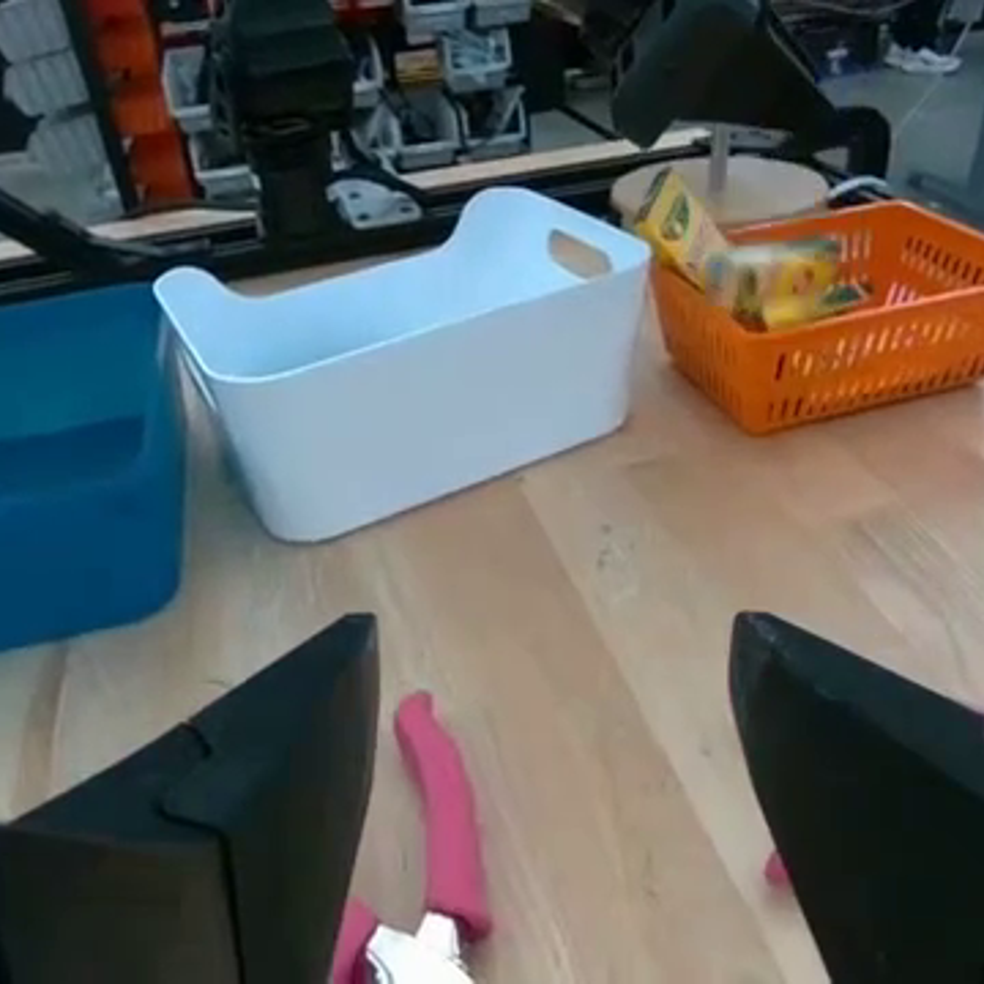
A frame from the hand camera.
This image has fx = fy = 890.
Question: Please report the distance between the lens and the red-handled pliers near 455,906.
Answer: 21.7 centimetres

